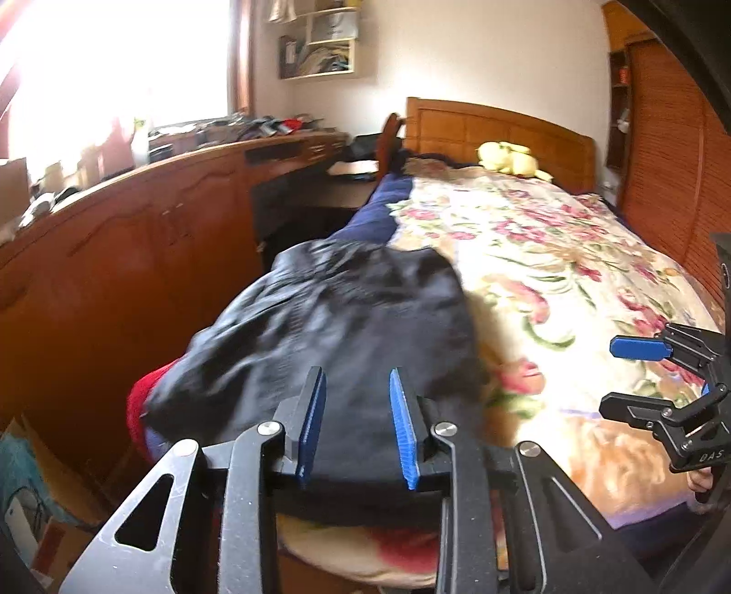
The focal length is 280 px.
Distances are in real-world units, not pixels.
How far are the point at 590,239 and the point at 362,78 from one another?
1774 millimetres

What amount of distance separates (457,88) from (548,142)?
0.74 meters

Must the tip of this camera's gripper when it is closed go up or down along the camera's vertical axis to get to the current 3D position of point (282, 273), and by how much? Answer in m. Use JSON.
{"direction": "up", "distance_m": 0.073}

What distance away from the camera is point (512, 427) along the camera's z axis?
22.5cm

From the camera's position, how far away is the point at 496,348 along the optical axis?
33.5 cm

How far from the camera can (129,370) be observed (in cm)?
55.3

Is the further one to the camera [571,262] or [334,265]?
[571,262]

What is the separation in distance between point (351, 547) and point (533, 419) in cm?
20.7

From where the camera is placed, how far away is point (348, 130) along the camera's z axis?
1.79 m

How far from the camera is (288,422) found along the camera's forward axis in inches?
3.31

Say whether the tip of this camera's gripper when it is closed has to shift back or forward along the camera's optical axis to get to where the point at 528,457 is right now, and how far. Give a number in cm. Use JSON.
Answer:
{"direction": "back", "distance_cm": 6.7}

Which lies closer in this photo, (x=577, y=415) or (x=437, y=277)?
(x=577, y=415)

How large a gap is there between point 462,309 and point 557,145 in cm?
201.0

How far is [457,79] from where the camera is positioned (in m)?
1.38

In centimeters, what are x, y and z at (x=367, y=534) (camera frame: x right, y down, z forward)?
(0.6, 16.9, 16.2)

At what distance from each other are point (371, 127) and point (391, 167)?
79.0 centimetres

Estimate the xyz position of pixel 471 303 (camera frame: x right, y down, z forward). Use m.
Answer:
(0.175, -0.008, 0.419)

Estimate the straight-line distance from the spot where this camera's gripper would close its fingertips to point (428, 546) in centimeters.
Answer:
15.3

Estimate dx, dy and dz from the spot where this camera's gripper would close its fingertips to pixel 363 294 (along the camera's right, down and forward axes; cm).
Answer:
(0.4, -4.9, 15.4)

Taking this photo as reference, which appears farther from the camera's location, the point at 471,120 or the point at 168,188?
the point at 471,120

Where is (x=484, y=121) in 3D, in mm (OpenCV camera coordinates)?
(839, -1254, 1452)

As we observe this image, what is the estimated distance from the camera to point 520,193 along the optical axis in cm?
120.0

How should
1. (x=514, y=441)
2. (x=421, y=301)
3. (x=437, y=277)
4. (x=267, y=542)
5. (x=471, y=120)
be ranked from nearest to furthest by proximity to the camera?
(x=267, y=542) < (x=514, y=441) < (x=421, y=301) < (x=437, y=277) < (x=471, y=120)

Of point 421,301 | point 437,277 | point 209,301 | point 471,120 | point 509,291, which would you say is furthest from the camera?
point 471,120

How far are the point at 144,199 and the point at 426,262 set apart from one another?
2.200 ft

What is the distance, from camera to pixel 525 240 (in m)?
0.67

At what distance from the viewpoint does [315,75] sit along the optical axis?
140.0 centimetres
